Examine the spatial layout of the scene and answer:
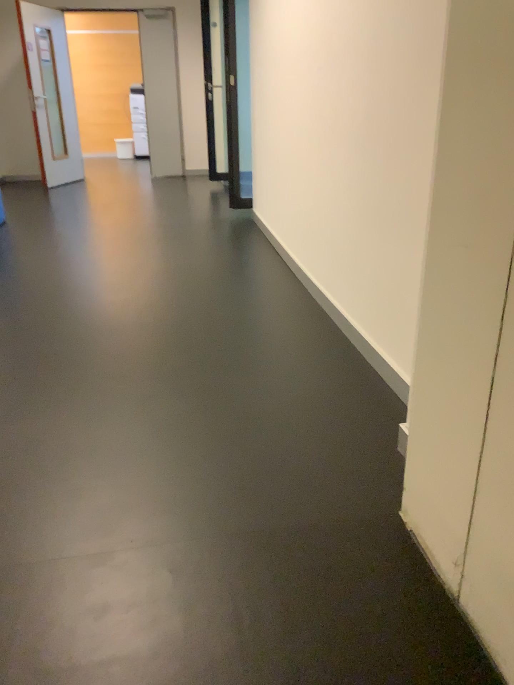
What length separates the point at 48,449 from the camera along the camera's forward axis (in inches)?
66.6

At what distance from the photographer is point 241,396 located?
1983mm

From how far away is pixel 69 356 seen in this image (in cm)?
232

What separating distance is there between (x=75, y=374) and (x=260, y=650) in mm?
1373

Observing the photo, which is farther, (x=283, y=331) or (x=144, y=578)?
(x=283, y=331)

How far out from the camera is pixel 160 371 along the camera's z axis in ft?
7.13

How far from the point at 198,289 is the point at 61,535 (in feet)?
6.27

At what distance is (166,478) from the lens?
61.1 inches

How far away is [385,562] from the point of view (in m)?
1.25

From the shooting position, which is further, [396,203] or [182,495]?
[396,203]

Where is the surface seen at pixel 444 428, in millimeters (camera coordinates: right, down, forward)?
(373, 184, 1128)

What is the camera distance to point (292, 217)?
10.9ft

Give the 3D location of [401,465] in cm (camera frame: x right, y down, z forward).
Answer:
(39, 35, 154)

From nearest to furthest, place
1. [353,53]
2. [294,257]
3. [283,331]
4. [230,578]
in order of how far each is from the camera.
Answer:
[230,578]
[353,53]
[283,331]
[294,257]

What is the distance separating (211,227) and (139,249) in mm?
783

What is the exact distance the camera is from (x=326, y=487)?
1.50 meters

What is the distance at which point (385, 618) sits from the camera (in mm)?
1111

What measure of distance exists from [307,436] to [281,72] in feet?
8.21

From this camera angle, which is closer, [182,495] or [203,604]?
[203,604]

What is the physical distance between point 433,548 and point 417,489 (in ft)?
0.42

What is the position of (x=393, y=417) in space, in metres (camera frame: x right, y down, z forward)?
(0.44, 0.26, 1.81)

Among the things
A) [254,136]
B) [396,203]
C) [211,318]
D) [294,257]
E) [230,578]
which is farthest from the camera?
[254,136]

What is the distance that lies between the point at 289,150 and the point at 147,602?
271cm
